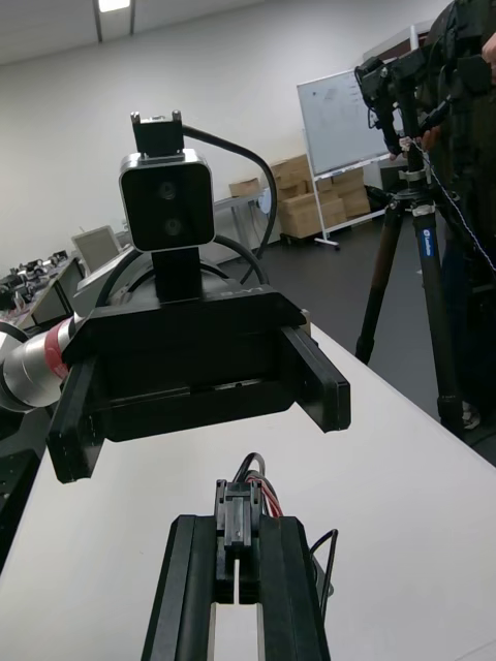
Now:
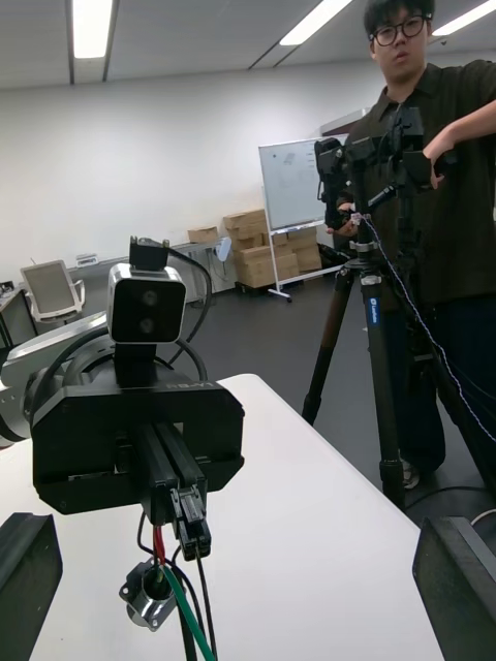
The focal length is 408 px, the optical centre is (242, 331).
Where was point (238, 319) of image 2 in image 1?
[285, 271]
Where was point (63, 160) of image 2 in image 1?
[100, 124]
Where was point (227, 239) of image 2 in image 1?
[269, 189]
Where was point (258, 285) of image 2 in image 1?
[304, 235]
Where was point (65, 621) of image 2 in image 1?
[143, 539]
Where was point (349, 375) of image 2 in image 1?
[403, 320]
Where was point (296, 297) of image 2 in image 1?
[344, 245]
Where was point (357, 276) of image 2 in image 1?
[407, 208]
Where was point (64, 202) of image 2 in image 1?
[105, 168]
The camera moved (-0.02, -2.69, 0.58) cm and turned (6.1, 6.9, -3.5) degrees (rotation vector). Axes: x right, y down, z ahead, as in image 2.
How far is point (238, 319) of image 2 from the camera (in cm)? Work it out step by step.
In image 1: (285, 271)
Lens distortion: small
Without the rotation = (285, 271) rotated by (-6.1, -6.9, 3.5) degrees = (238, 316)
Shift in y = 316 - 319 = -3 px, too small to triangulate
Estimated depth ≈ 433.0 cm
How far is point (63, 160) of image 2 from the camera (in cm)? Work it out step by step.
In image 1: (100, 124)
Lens distortion: small
Without the rotation = (100, 124) rotated by (-6.1, -6.9, 3.5) degrees = (63, 158)
Shift in y = 158 - 160 = -2 px, too small to triangulate
Estimated depth ≈ 439.5 cm
